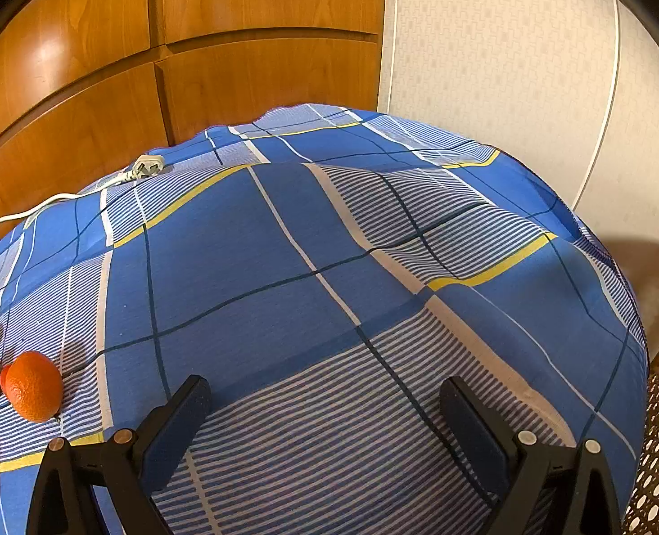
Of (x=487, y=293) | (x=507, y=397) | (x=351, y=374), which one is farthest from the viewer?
(x=487, y=293)

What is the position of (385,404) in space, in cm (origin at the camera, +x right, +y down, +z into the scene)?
(2.3, 5.6, 10.2)

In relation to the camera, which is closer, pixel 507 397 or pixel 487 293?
pixel 507 397

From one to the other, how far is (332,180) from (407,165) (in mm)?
134

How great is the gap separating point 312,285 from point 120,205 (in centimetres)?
19.0

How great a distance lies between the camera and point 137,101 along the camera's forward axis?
0.273 metres

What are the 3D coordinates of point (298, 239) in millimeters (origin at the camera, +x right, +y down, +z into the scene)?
(-20, -18, 176)

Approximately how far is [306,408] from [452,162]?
0.323 metres

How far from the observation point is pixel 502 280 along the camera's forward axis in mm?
155

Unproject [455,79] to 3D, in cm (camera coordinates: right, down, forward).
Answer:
(20.2, -31.1, 33.9)

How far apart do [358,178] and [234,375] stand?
5.85 inches

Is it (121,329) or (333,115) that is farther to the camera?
(333,115)

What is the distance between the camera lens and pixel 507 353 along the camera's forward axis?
98 mm

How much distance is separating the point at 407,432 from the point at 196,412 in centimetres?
8.3

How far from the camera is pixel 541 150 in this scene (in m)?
0.276

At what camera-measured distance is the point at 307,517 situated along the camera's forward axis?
6.7 cm

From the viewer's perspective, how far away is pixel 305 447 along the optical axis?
0.088 m

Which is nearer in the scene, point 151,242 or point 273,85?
point 151,242

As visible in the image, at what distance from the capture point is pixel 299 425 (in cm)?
9.5

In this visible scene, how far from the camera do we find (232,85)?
0.343 metres

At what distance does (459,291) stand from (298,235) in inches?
4.11

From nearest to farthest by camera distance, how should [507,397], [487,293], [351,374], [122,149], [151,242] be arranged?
[507,397] → [351,374] → [487,293] → [151,242] → [122,149]

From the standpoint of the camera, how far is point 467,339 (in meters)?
0.112
